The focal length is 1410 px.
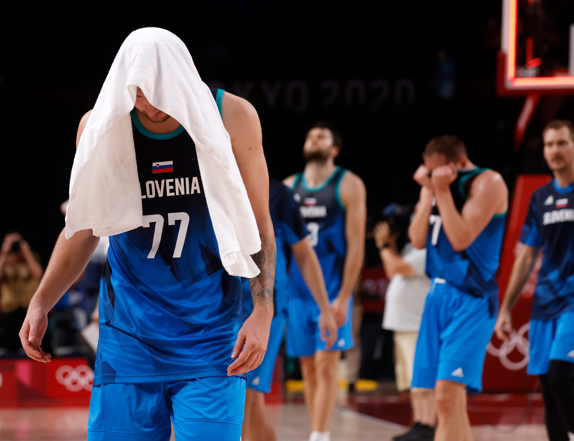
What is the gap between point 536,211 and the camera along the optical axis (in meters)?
9.41

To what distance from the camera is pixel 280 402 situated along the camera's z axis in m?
16.3

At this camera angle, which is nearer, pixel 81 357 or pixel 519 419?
pixel 519 419

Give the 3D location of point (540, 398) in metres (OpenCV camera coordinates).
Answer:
(3.02, 2.13, 16.81)

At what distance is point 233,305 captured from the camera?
4.21 m

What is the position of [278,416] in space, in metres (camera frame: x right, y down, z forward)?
(-0.08, 1.97, 14.15)

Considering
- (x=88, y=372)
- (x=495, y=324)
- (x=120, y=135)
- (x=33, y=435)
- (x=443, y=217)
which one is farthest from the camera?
(x=88, y=372)

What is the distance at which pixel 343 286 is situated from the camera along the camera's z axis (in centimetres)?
1074

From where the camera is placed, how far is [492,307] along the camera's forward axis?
8.45 m

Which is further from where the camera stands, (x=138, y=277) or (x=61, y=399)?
(x=61, y=399)

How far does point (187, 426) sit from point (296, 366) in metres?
15.7

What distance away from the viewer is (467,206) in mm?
8437

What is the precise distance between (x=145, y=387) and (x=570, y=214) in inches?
213

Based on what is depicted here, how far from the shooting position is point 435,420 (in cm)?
1255

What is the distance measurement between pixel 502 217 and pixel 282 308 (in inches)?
59.1

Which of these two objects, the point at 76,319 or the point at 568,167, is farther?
the point at 76,319

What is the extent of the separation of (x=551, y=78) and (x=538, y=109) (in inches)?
394

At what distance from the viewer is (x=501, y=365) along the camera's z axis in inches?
679

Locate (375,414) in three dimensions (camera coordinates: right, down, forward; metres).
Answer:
(0.91, 1.99, 14.45)

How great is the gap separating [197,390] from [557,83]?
12484 millimetres

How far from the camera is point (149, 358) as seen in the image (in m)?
4.01

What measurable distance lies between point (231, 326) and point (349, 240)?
692cm

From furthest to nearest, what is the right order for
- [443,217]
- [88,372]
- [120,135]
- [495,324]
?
[88,372], [495,324], [443,217], [120,135]
